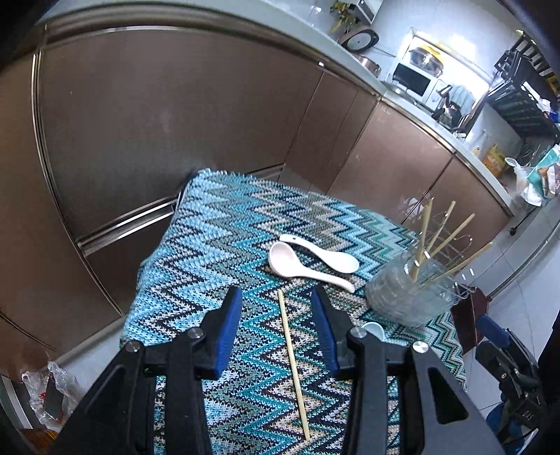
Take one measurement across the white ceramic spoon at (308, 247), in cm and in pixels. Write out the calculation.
Actual span ≈ 13.4 cm
Edges: (281, 235), (357, 269)
Apparent span = √((357 − 281)² + (269 − 235)²) = 83 px
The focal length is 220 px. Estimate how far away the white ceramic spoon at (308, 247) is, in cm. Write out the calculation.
Distance = focal length × actual span ÷ apparent span = 220 × 13.4 ÷ 83 = 35.5 cm
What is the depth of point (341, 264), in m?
0.328
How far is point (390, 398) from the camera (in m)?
0.200
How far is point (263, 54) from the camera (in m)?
0.271
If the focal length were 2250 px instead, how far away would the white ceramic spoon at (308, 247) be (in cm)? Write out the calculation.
Distance = focal length × actual span ÷ apparent span = 2250 × 13.4 ÷ 83 = 363.3 cm
